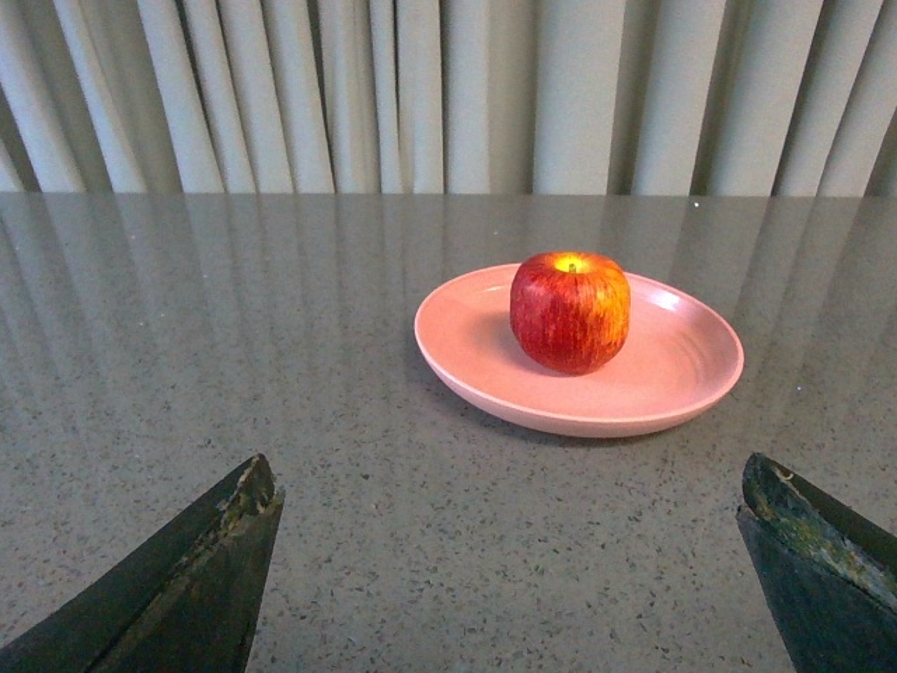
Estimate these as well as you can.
If you counted objects on each side of the photo's vertical midline, which side's count, right or left, would include the plate seen at (680, 361)?
(A) left
(B) right

B

If the camera pans left, will the plate seen at (680, 361) drift toward the middle of the frame?
(A) yes
(B) no

B

